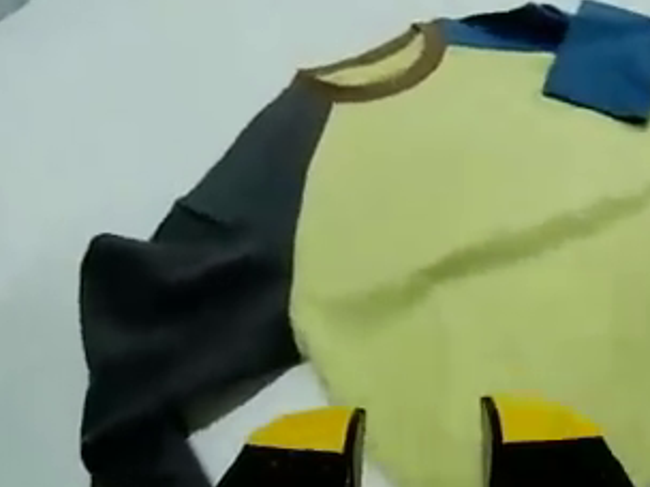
Q1. How much distance lies between the white table @ (150, 52) and the garment @ (556, 265), point to point (centimetres)?
A1. 44.2

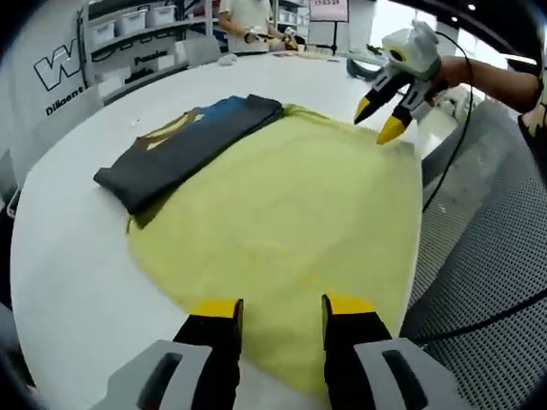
Q2. How much distance lies between point (144, 299) and point (410, 80), point to point (centimetres)?
A2. 43.1

